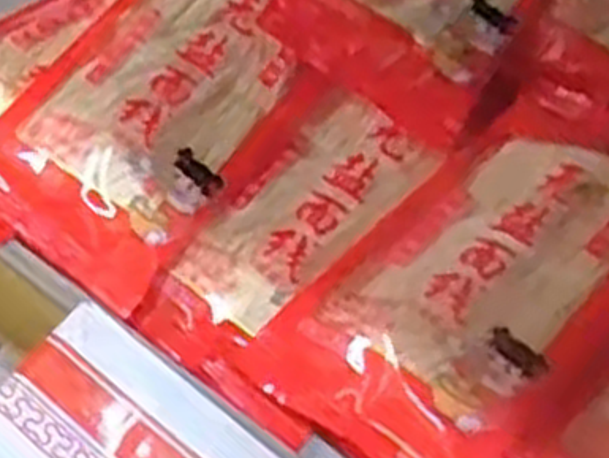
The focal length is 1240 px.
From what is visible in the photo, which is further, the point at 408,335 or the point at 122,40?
the point at 122,40

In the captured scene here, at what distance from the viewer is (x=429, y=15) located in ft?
1.469

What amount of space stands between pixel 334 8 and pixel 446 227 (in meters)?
0.089

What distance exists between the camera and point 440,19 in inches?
17.65

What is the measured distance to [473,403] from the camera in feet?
1.198

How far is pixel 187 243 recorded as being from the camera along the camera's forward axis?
0.409 meters

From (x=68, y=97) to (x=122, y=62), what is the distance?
0.023 metres

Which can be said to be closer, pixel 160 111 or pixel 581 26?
pixel 160 111

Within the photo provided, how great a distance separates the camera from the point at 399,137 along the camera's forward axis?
0.440 meters

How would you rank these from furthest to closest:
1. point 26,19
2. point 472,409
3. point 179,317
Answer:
point 26,19, point 179,317, point 472,409

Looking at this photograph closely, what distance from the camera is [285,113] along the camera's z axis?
435 mm

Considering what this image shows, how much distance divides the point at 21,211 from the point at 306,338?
104 millimetres

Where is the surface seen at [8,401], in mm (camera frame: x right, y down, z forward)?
(-75, 44, 309)

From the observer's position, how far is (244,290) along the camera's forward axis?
0.409m

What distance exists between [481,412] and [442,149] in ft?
0.362

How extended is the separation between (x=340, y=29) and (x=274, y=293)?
0.327 feet

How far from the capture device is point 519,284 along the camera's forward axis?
394mm

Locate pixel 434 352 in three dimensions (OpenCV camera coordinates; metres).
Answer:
(0.038, 0.037, 0.376)

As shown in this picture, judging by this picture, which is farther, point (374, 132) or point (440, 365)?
point (374, 132)

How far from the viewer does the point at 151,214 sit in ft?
1.339

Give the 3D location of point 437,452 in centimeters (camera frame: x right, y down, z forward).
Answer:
(3.8, 6.4, 36.2)

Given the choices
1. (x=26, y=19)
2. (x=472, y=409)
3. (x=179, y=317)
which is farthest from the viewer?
(x=26, y=19)

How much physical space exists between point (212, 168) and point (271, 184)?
0.82 inches
